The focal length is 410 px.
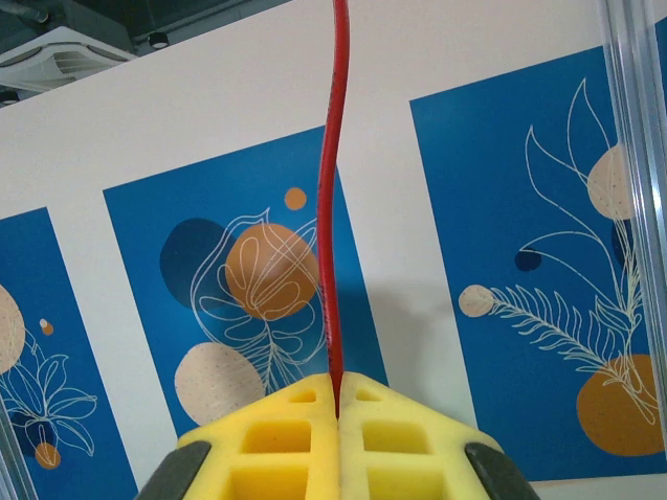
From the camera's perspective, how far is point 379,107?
1.962ft

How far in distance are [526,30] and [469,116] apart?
12.8cm

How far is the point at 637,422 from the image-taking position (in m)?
0.598

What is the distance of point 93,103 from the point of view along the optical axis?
688 millimetres

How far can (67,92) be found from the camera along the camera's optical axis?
694mm

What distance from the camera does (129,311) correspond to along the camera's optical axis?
74.1 centimetres

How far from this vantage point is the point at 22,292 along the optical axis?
782mm

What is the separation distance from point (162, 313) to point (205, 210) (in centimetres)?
20.6

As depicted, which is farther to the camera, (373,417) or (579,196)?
(579,196)

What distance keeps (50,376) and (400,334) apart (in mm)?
691

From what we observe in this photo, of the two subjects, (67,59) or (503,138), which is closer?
(503,138)

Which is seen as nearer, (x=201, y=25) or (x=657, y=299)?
(x=657, y=299)

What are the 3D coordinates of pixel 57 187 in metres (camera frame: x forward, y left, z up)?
(0.729, 0.496, 0.112)

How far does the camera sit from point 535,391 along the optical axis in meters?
0.620

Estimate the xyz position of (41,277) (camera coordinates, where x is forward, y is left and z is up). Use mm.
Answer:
(768, 552, -52)

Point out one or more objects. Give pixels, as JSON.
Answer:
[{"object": "thin red wire", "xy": [326, 208]}]

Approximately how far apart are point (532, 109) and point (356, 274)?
341 millimetres

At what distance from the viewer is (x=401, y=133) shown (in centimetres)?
59.8
